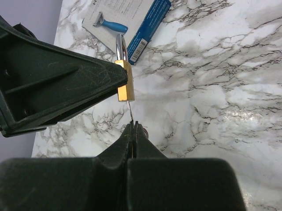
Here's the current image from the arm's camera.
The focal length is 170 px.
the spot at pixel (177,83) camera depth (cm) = 24.1
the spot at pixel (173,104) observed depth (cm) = 24.0
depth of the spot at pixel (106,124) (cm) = 32.7
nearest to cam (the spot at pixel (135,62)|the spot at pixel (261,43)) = spot at pixel (261,43)
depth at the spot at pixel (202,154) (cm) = 20.4
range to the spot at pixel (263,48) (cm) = 18.0
